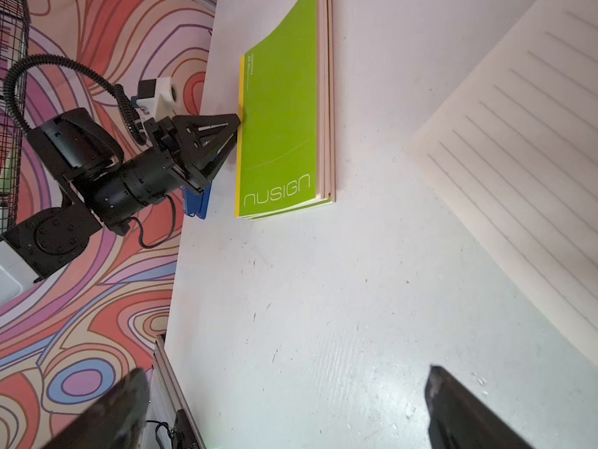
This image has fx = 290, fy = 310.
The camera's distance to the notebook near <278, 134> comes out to 12 inches.
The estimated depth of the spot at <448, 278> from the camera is 8 inches.
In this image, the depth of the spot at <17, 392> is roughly 21 inches.
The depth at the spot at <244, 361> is 15 inches.
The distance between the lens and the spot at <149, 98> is 15 inches.
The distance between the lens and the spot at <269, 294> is 14 inches.
